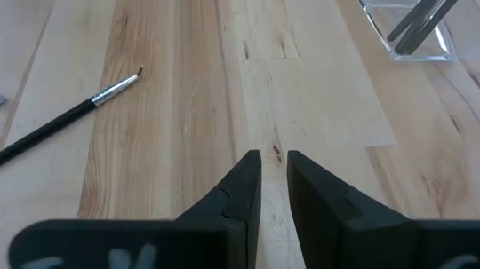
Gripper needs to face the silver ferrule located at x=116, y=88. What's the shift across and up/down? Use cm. 8.9 cm left and 0.8 cm up in the tool frame.
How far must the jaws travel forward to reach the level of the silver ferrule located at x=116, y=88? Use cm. Close to 7.2 cm.
